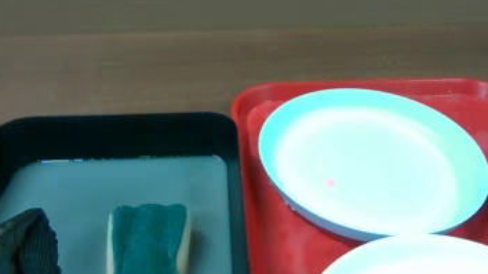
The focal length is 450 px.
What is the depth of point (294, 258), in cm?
29.7
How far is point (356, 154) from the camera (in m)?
0.394
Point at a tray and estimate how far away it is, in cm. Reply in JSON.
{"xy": [295, 249], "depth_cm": 30.2}
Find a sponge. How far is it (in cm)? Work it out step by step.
Location: (148, 229)
Edges: (106, 262), (186, 262)
Span in the image = 186 - 106 = 80 px
Actual span: about 4.6 cm
Depth = focal length * actual span / span in the image = 450 * 4.6 / 80 = 25.9 cm
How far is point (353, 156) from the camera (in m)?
0.392
